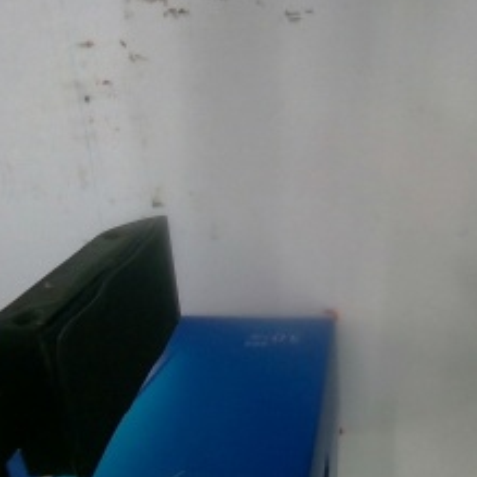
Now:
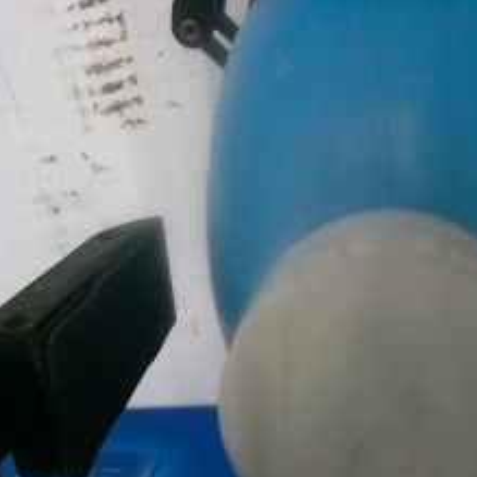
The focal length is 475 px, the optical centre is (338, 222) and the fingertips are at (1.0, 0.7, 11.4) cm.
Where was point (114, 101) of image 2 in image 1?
out of view
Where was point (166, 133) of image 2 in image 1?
[208, 26]
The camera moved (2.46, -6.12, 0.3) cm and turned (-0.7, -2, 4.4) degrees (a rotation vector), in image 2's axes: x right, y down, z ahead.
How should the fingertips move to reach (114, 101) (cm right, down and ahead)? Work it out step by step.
In image 1: out of view, so can't triangulate
Depth by eye ≈ 27.0 cm
Right of the camera = (x - centre x) * depth / focal length = (114 - 338) * 27.0 / 475 = -12.7 cm
Down from the camera = (y - centre y) * depth / focal length = (101 - 222) * 27.0 / 475 = -6.9 cm
Offset = (right, down, depth) - fingertips = (-12.7, -6.9, 27.0) - (1.0, 0.7, 11.4) = (-13.7, -7.6, 15.6) cm
Would the fingertips close on that exact spot? no
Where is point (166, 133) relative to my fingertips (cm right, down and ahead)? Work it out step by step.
In image 1: (208, 26)
Lens distortion: small
With the camera's turn undone = (208, 26) rotated by (0.7, 2, -4.4) degrees = (210, 31)
Disparity in y = 31 - 133 = -102 px
Pixels from centre = 31 - 222 = -191 px
Depth = (focal length * move down - pixels from centre * move ahead) / disparity = (475 * (-6.12) - (-191) * 0.3) / (-102) = (-2907 - (-57.3)) / (-102) = -2849.7 / (-102) = 27.9 cm
Right of the camera = (x - centre x) * depth / focal length = (166 - 338) * 27.9 / 475 = -10.1 cm
Down from the camera = (y - centre y) * depth / focal length = (133 - 222) * 27.9 / 475 = -5.2 cm
Offset = (right, down, depth) - fingertips = (-10.1, -5.2, 27.9) - (1.0, 0.7, 11.4) = (-11.1, -5.9, 16.5) cm
Would the fingertips close on that exact spot? no
